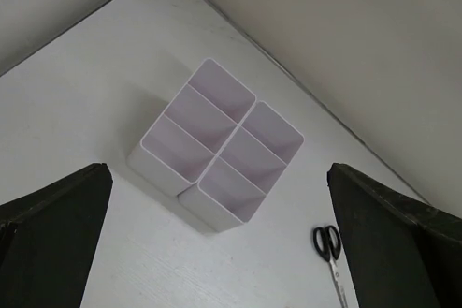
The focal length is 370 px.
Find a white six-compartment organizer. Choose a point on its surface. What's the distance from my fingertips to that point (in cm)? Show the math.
Where the fingertips would meet: pixel (219, 170), depth ≈ 14.9 cm
White six-compartment organizer: pixel (219, 148), depth ≈ 51.0 cm
Ahead = object depth - fingertip depth = 51.0 - 14.9 = 36.1 cm
Right of the fingertips ≈ -1.4 cm
Down from the fingertips ≈ 0.8 cm
Straight-line distance = √(ahead² + right² + down²) = √(36.1² + (-1.4)² + 0.8²) = 36.1 cm
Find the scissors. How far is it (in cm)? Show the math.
Location: (325, 237)
Edge pixels: (322, 226), (346, 300)
Size in the image = √((346 - 322)² + (300 - 226)²) = 78 px
Actual size ≈ 13.1 cm
Depth = focal length · actual size / size in the image = 370 · 13.1 / 78 = 62.1 cm
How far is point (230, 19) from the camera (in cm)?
81.1
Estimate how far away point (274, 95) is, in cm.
76.6
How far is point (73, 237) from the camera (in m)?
0.115
